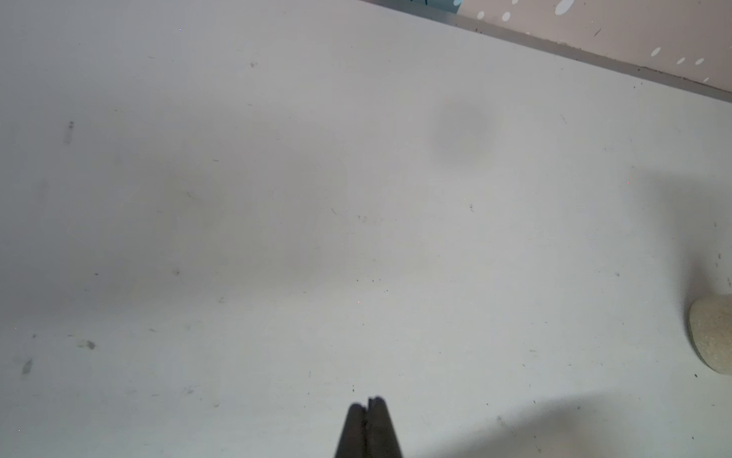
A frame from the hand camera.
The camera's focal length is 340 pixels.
**Question:** What's the distance to the surface at column 197, row 178 from the camera position?
1. 8.2 in
2. 4.4 in
**Answer:** 1

**Question:** Between the surface at column 155, row 442 and the surface at column 720, row 151, what's closest to the camera?
1. the surface at column 720, row 151
2. the surface at column 155, row 442
**Answer:** 2

**Question:** From the camera, how far is the surface at column 108, row 262?
1. 18.9 in
2. 7.2 in
3. 11.7 in
**Answer:** 2

**Question:** 12 in: is the surface at column 219, row 169 farther than that from the camera?
1. No
2. Yes
**Answer:** 1

